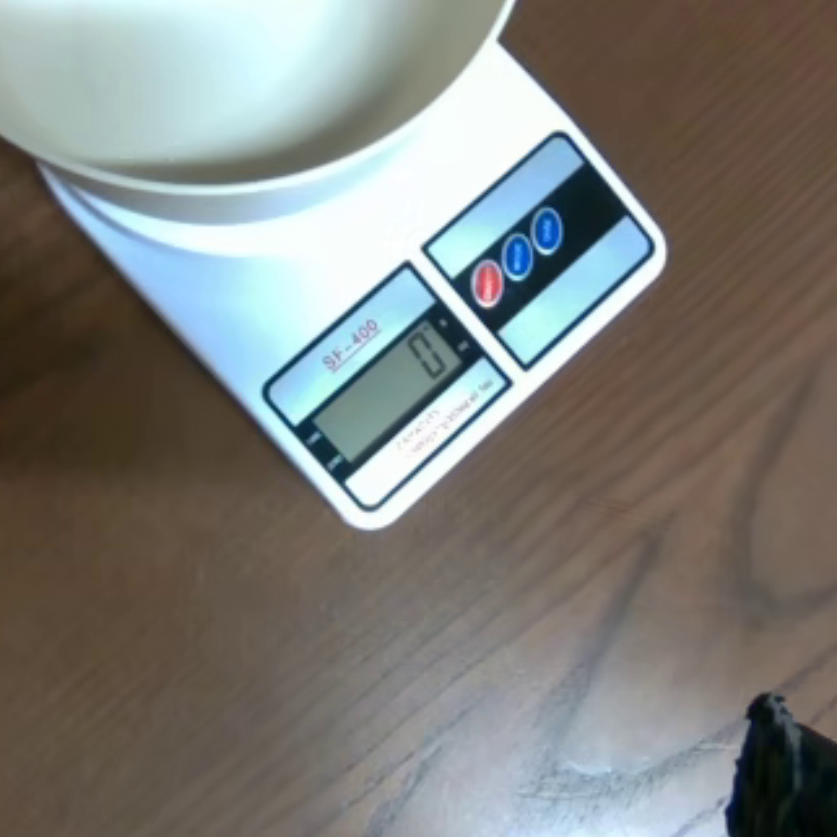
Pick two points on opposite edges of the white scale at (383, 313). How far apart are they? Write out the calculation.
Actual size ≈ 15.3 cm
Edges: (204, 360), (523, 71)
Size in the image = √((523 - 204)² + (360 - 71)²) = 430 px
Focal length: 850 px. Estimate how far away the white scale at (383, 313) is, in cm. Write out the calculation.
Depth = focal length × actual size / size in the image = 850 × 15.3 / 430 = 30.2 cm
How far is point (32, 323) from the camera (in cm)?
29.7
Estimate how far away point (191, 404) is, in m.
0.297
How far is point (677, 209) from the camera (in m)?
0.318
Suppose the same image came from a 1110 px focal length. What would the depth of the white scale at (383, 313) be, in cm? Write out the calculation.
Depth = focal length × actual size / size in the image = 1110 × 15.3 / 430 = 39.5 cm
